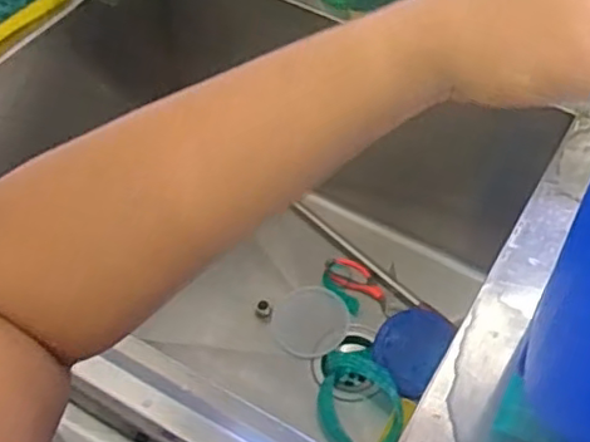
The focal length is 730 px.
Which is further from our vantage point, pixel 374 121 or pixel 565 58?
pixel 374 121

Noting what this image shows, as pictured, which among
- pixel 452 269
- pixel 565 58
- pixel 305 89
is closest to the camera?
pixel 565 58

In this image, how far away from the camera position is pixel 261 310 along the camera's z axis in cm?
106.9

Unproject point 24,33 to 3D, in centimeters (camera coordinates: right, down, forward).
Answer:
(-30.9, -21.8, 88.1)

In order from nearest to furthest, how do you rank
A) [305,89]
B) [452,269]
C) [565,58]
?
[565,58] < [305,89] < [452,269]

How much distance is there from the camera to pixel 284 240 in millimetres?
1108

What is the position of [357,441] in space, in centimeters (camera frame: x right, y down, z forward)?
(8.2, 28.2, 93.1)

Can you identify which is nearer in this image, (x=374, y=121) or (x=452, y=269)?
(x=374, y=121)

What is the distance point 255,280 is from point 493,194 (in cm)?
44.5

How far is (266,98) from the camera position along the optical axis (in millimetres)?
294

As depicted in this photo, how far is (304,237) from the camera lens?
1.12 meters

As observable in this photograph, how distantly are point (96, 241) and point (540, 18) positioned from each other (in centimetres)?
18.8

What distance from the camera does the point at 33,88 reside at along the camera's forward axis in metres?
0.89

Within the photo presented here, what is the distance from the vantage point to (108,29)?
939 millimetres

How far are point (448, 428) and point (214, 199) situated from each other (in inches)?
14.84

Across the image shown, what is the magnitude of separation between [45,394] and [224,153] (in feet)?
0.37

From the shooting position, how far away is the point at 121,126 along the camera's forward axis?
0.31 m

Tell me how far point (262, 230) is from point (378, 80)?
0.82m

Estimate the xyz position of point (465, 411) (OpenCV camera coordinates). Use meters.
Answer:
(0.143, 0.159, 0.596)

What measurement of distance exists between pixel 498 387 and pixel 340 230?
567 mm

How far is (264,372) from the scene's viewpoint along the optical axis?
1.01m

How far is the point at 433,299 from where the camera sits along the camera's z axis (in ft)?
3.59
